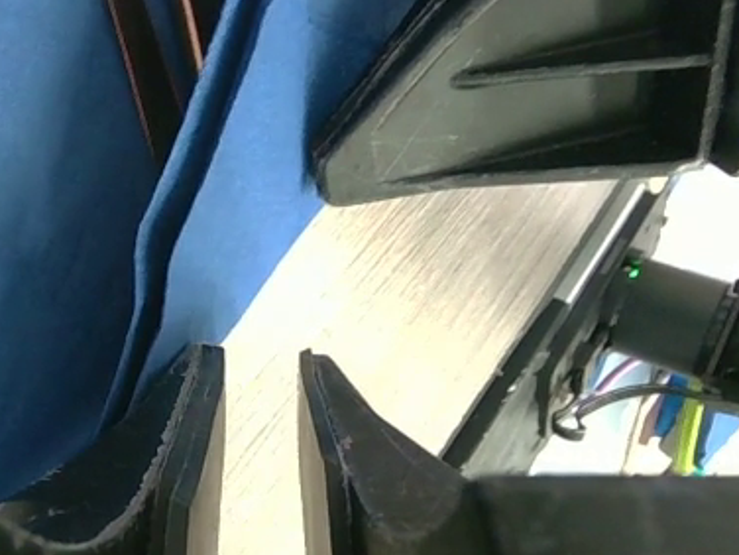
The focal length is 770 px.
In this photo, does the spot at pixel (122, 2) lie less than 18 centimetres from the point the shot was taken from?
Yes
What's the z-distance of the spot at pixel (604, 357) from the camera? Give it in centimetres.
Roughly 51.3 centimetres.
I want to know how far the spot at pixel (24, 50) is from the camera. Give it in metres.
0.106 metres from the camera.
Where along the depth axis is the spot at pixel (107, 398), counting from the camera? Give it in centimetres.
Depth: 14.4 centimetres.
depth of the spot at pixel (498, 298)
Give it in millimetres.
Roughly 339 millimetres from the viewpoint.
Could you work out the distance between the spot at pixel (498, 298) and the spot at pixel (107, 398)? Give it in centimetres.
Straight line: 22.2 centimetres.
